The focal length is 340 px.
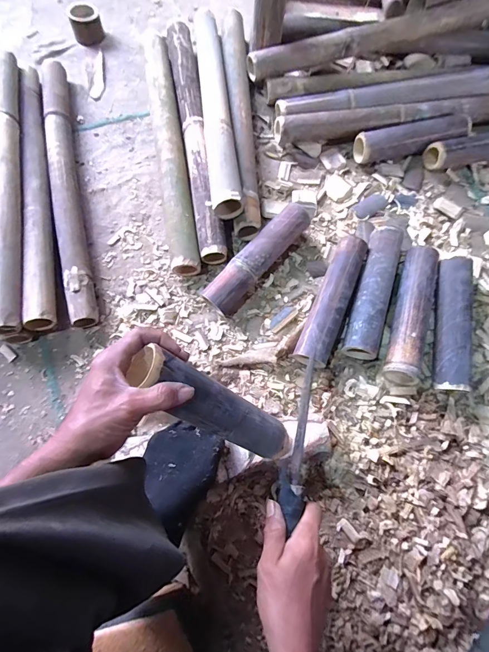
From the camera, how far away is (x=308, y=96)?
30.65 inches

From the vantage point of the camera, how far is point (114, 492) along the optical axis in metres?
0.302

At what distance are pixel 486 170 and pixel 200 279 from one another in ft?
2.321

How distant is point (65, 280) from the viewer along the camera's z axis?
60.7cm

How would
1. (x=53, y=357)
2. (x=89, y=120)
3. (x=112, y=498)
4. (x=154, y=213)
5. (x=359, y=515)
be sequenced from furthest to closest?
(x=89, y=120)
(x=154, y=213)
(x=53, y=357)
(x=359, y=515)
(x=112, y=498)

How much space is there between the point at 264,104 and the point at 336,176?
0.263m

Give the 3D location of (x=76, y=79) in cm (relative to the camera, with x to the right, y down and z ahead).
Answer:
(-40.7, -59.5, 82.0)

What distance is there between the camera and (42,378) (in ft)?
1.975

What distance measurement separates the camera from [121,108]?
2.658 feet

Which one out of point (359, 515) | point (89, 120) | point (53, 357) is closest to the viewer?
point (359, 515)

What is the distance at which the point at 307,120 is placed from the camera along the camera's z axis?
73.6 cm

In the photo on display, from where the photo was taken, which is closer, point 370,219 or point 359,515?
point 359,515

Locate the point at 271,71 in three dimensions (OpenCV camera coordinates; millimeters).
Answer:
(62, -587, 779)

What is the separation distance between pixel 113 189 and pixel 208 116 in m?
0.250

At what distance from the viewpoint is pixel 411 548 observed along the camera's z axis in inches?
21.02

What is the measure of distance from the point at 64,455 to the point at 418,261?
2.070 feet

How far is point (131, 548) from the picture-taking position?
0.820 ft

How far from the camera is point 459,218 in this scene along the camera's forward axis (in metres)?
0.734

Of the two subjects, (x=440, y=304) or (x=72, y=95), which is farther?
(x=72, y=95)

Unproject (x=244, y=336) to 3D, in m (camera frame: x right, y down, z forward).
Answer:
(-0.001, 0.020, 0.636)

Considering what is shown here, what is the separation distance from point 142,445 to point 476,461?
55.7 cm

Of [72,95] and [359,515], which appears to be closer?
[359,515]

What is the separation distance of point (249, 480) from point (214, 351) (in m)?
0.226
